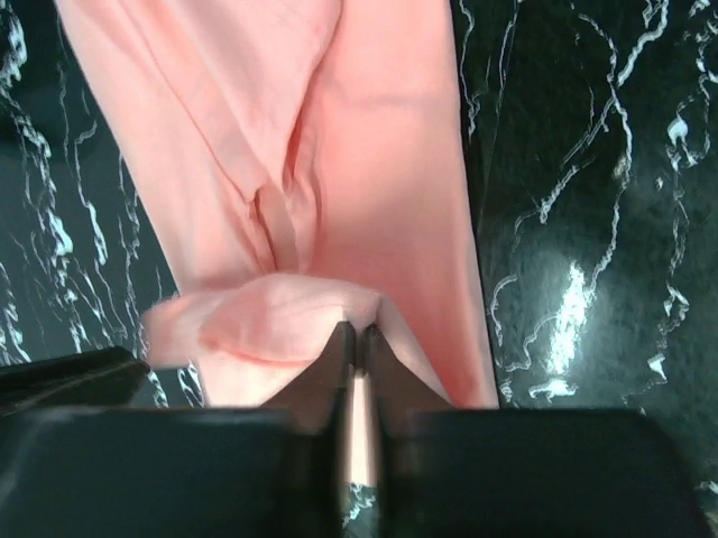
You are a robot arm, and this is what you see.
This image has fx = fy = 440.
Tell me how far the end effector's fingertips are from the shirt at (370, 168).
Estimated at 0.100 m.
